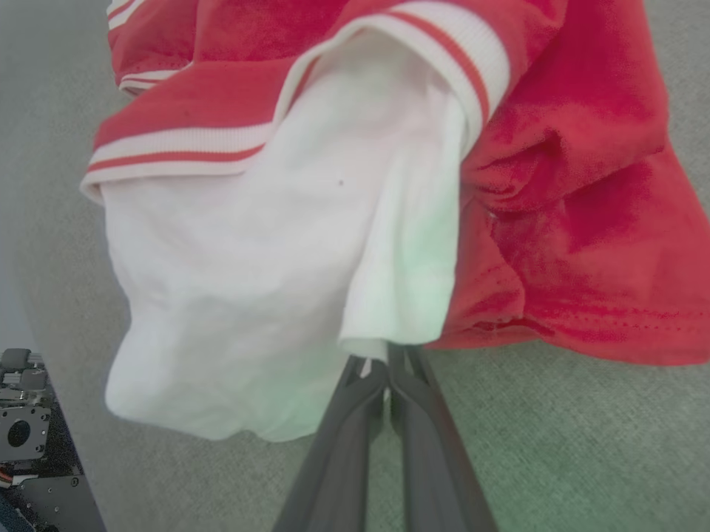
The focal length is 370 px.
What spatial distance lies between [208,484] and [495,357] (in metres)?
0.118

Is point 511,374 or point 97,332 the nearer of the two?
point 511,374

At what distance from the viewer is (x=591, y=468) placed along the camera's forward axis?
4.26 inches

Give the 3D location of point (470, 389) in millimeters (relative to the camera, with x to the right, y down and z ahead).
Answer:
(40, 43, 124)

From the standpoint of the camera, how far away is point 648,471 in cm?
10.4

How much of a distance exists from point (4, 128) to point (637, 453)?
37.4 cm

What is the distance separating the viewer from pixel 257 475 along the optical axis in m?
0.137

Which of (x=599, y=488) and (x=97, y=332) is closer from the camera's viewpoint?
(x=599, y=488)

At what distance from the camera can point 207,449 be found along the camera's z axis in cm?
14.7

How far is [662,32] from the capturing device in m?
0.167

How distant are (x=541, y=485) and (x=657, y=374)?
5.3cm

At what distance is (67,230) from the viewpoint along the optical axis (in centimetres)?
19.9

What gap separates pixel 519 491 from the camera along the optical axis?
111 mm

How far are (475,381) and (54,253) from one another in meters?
0.217

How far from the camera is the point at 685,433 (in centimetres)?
10.5

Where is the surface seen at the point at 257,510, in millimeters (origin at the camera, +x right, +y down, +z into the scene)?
(-35, 88, 133)

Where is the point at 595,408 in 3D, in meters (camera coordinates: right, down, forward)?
(0.078, 0.046, 0.113)

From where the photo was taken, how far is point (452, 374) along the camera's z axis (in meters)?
0.127

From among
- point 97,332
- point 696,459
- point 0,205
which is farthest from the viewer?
point 0,205

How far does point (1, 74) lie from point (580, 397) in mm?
402

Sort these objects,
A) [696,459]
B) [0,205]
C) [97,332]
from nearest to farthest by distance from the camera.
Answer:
1. [696,459]
2. [97,332]
3. [0,205]

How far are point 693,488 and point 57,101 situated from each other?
361 mm
